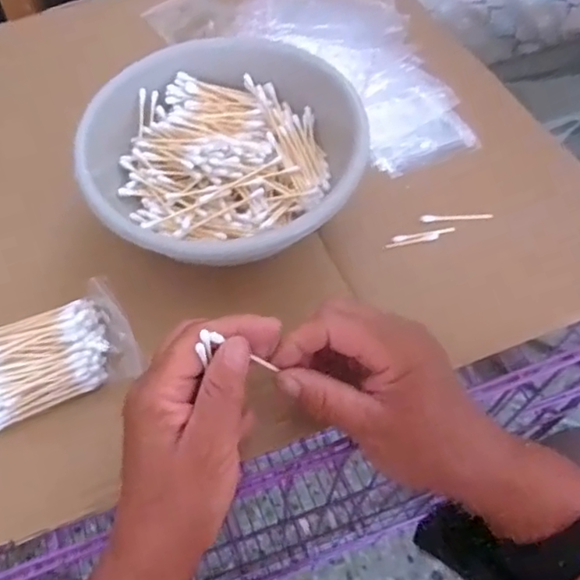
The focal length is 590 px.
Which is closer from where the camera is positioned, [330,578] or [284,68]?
[284,68]

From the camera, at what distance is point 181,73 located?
0.439 metres

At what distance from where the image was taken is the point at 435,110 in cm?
48.7

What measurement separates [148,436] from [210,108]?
0.865 ft

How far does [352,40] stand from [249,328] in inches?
12.82

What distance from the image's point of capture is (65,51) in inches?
26.26

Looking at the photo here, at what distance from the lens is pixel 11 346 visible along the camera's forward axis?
35.4cm

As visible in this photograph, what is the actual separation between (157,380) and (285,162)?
0.207 metres

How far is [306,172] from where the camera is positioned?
429 millimetres

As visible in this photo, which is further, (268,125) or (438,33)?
(438,33)

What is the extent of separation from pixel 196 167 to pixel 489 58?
0.646m

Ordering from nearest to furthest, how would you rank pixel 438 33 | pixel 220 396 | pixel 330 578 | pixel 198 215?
pixel 220 396, pixel 198 215, pixel 438 33, pixel 330 578

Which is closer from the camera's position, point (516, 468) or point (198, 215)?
point (516, 468)

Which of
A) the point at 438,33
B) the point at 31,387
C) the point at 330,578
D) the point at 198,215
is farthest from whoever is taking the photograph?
the point at 330,578

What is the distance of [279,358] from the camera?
12.88 inches

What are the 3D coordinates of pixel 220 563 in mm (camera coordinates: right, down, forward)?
(-102, 379, 812)

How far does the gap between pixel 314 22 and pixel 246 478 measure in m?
0.619

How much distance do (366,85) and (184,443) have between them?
326 millimetres

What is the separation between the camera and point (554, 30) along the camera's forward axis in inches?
34.24

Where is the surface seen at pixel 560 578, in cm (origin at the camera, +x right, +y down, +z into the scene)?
(13.7, 15.0, 32.5)

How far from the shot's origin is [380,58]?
1.649 feet

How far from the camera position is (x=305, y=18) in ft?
1.767

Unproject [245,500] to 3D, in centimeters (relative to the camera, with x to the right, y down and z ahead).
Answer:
(-7.1, 30.6, 85.9)
